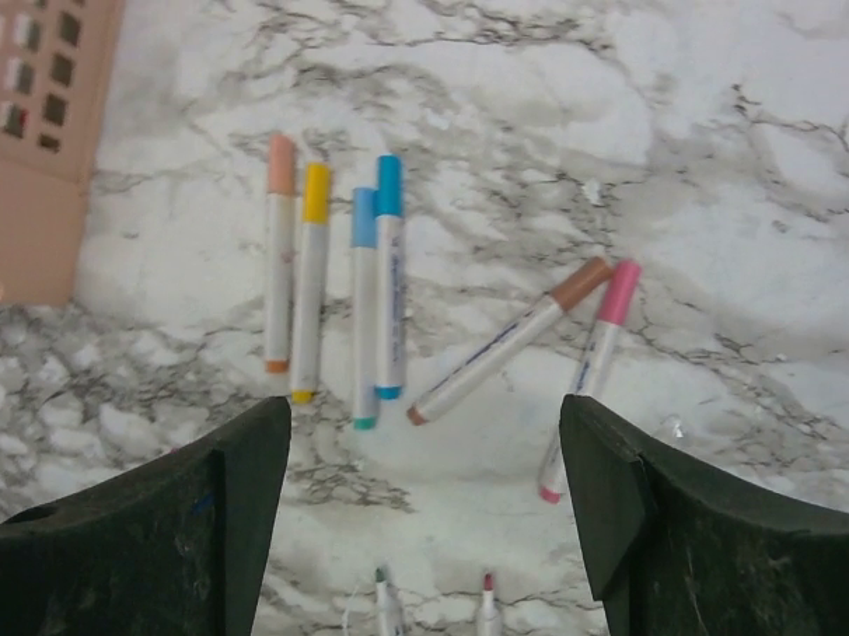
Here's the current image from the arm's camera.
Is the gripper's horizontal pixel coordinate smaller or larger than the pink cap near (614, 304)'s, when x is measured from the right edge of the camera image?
larger
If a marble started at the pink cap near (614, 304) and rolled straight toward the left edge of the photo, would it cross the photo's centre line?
yes
